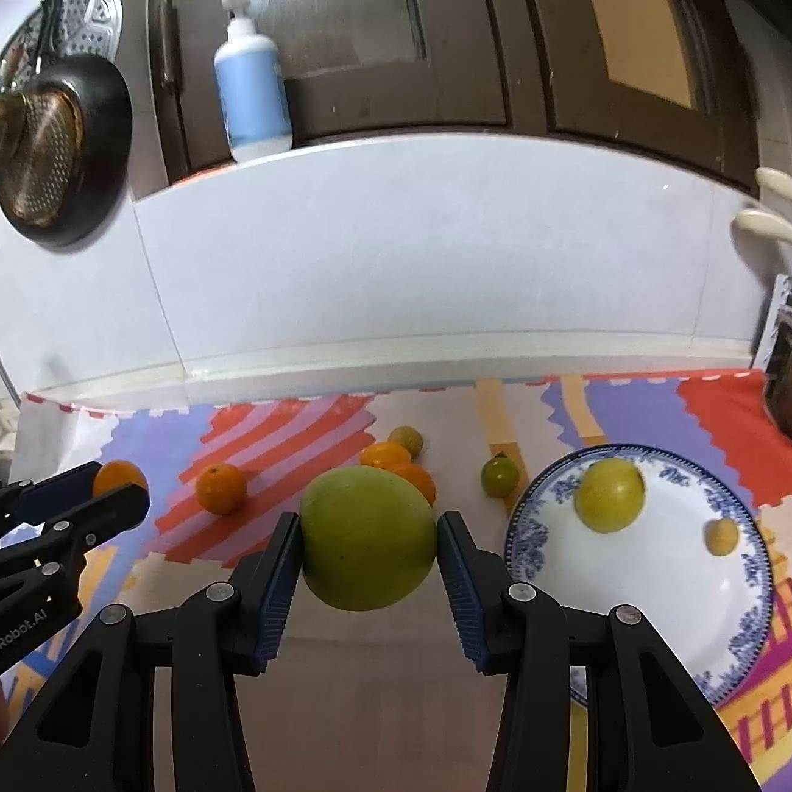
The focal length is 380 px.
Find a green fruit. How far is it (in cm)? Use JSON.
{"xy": [369, 526], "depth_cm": 10.1}
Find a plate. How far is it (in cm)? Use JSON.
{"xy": [579, 568], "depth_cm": 19.5}
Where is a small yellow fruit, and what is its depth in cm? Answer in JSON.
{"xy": [403, 435], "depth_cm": 29.3}
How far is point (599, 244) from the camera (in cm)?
26.9
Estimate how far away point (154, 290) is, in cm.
32.5
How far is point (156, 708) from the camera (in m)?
0.146
